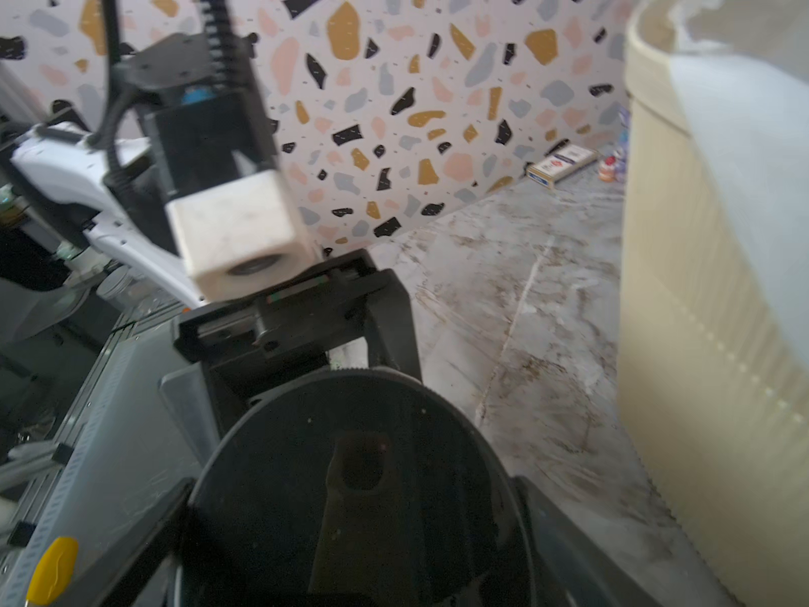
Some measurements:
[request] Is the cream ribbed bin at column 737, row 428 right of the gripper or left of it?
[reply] right
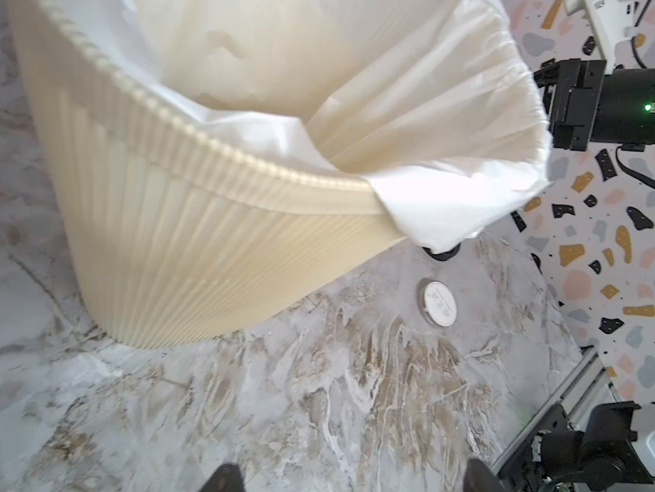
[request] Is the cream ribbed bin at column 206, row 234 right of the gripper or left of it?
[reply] left
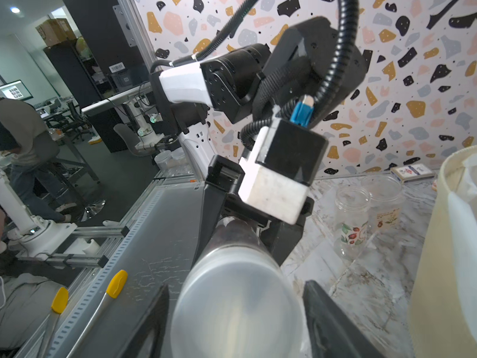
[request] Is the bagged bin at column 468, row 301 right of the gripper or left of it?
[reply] right
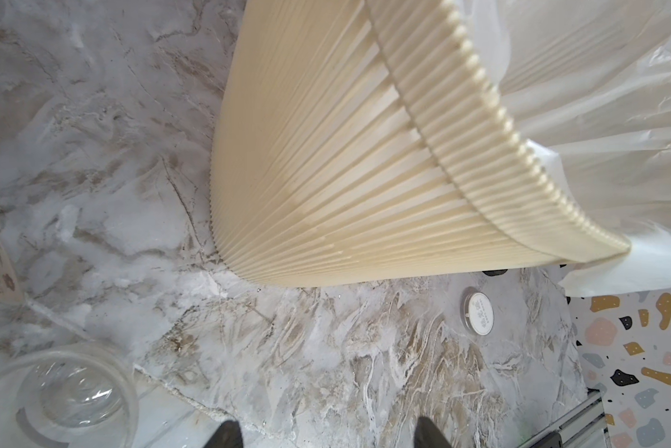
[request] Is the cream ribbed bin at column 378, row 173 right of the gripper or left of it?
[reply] right
